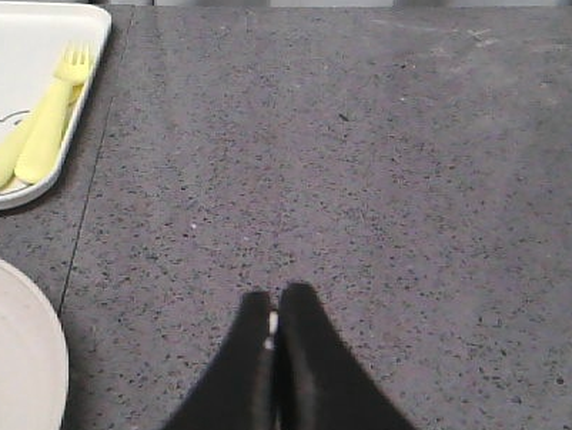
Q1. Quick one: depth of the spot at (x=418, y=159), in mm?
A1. 471 mm.

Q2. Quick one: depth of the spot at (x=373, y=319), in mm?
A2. 364 mm.

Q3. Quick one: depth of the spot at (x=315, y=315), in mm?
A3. 103 mm.

